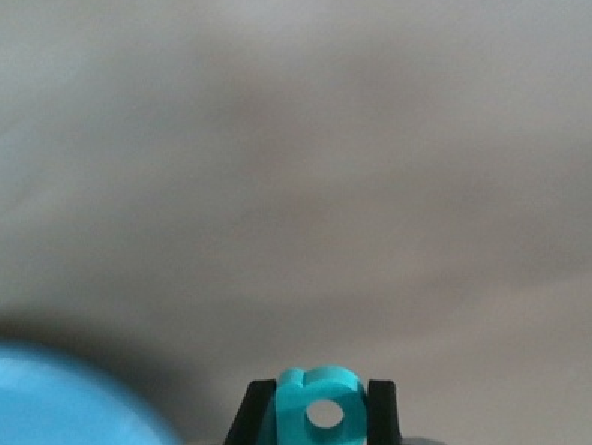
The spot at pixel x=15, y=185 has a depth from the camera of 24.5 centimeters.
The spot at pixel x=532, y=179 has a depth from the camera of 21.5 centimeters.
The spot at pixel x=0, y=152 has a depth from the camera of 24.1 centimeters.
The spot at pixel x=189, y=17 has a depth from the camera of 21.1 centimeters.
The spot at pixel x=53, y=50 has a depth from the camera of 22.3 centimeters.
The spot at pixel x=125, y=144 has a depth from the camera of 23.3 centimeters.
